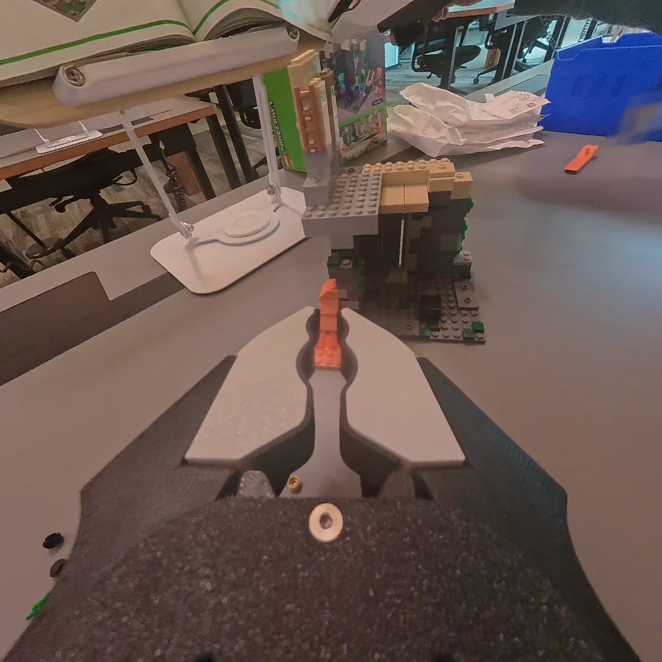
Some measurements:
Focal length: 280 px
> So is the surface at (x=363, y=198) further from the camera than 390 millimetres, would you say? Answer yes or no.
No.
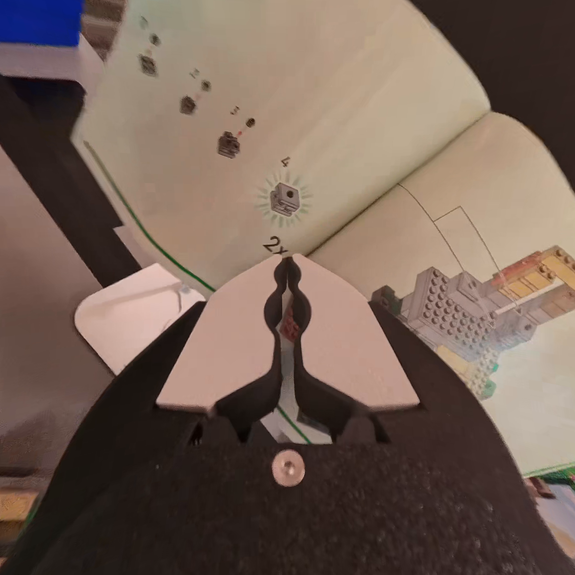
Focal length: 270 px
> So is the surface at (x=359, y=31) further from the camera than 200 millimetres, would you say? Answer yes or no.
No.
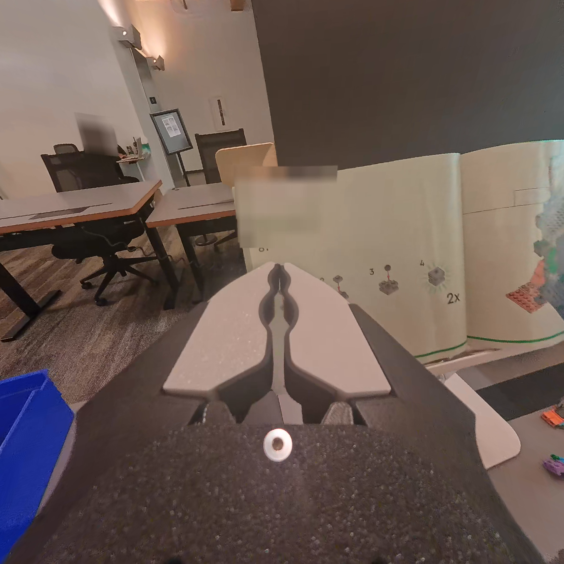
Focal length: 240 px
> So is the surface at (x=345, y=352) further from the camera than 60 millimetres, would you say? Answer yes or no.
Yes.
